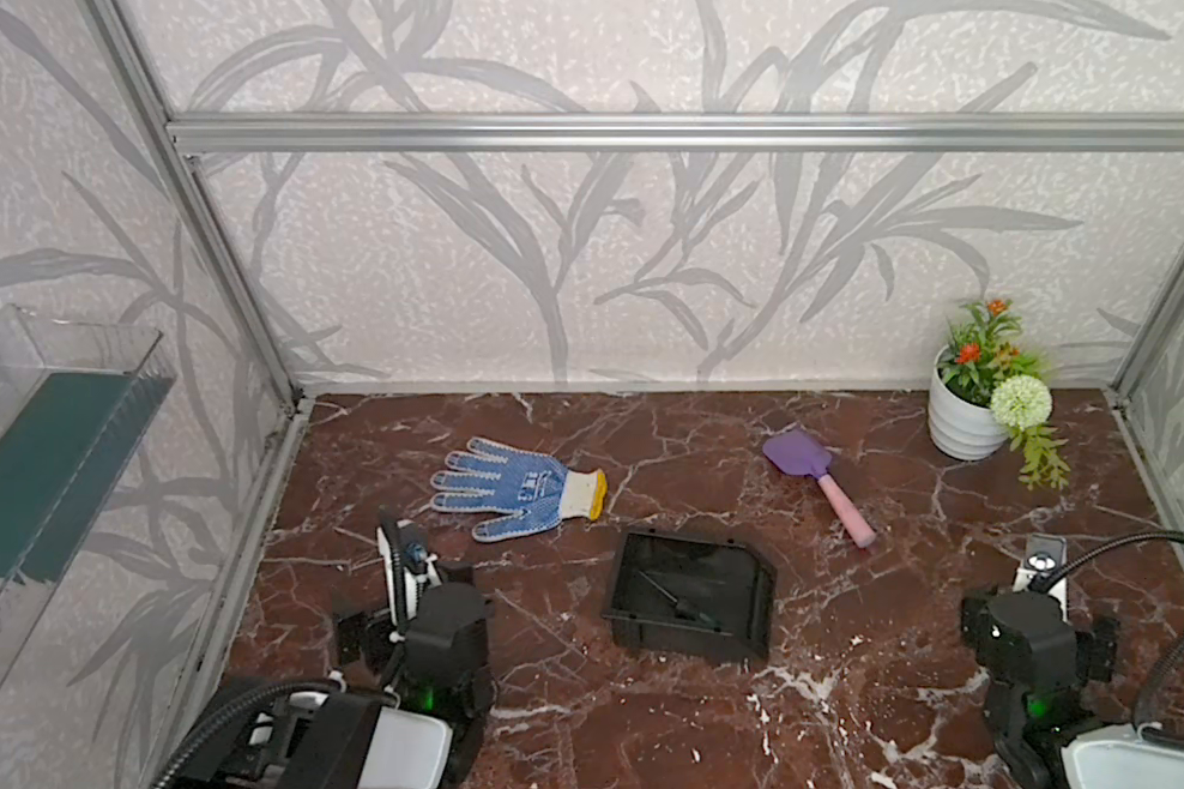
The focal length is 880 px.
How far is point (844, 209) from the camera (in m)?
1.07
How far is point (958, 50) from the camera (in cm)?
92.4
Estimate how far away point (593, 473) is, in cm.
113.8
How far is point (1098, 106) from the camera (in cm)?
97.3
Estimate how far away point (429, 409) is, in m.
1.22
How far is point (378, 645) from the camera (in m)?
0.82
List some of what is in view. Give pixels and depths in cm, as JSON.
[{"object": "potted artificial flower plant", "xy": [994, 392], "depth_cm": 103.6}, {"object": "purple pink toy spatula", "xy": [791, 449], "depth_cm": 116.9}, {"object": "blue white work glove", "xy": [524, 493], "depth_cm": 111.7}]
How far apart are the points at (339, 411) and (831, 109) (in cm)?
74.8
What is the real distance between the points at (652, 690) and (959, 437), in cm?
49.9
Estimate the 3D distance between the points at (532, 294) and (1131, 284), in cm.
78.5
